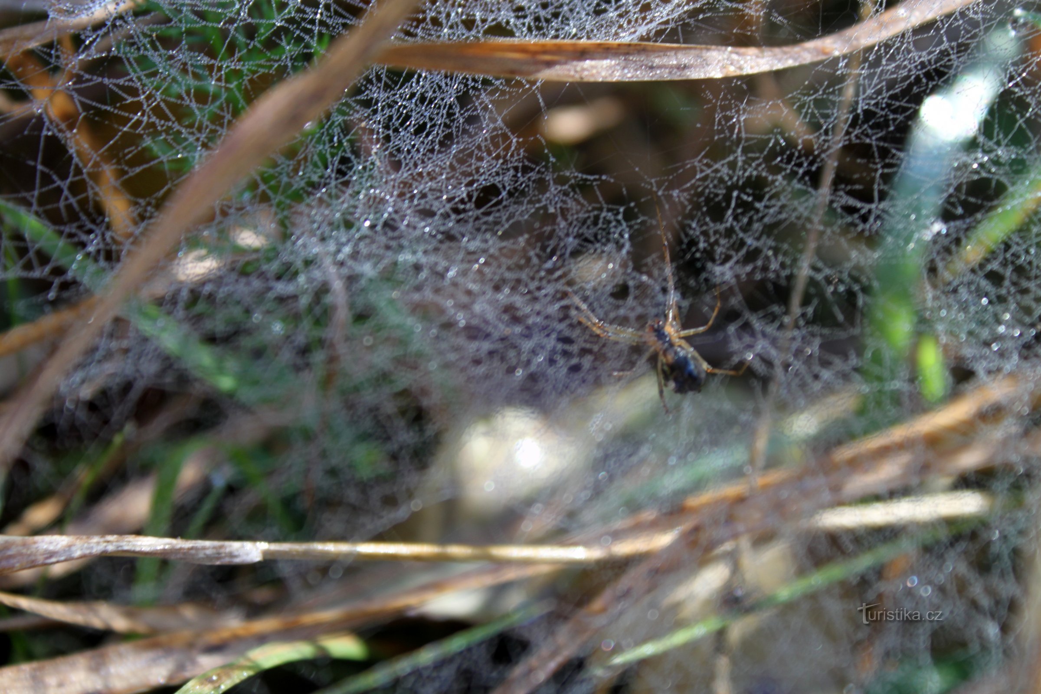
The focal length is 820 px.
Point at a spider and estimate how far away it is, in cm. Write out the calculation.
Location: (663, 342)
Endpoints: (570, 291), (738, 374)
Span in pixels = √((738 − 570)² + (374 − 291)²) = 187 px
True span ≈ 1.4 cm
Distance = focal length × true span ÷ span in pixels = 820 × 1.4 ÷ 187 = 6.1 cm
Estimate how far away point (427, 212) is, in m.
0.059
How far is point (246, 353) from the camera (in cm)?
7.2
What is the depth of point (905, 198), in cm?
5.8
